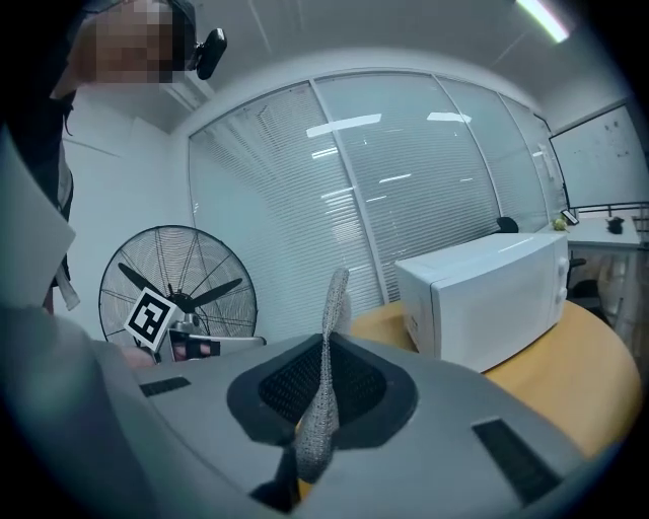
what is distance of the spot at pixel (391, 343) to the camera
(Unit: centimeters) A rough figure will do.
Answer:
45
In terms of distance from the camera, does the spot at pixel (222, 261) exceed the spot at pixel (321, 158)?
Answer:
No
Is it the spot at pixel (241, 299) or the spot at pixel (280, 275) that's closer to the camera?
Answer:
spot at pixel (241, 299)
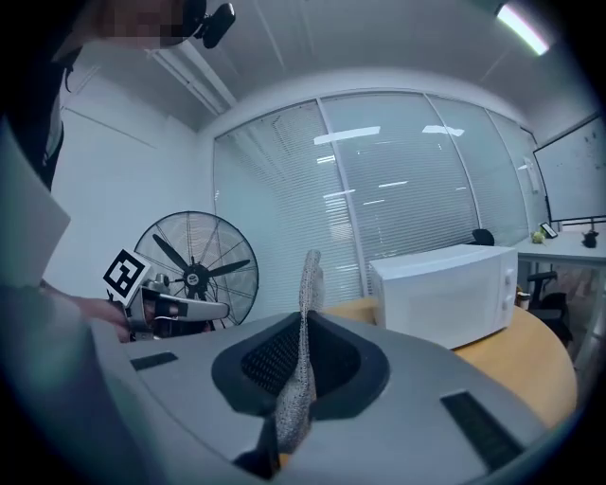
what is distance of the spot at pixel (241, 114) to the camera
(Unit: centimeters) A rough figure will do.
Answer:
109
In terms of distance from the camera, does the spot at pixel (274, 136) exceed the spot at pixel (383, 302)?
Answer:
Yes
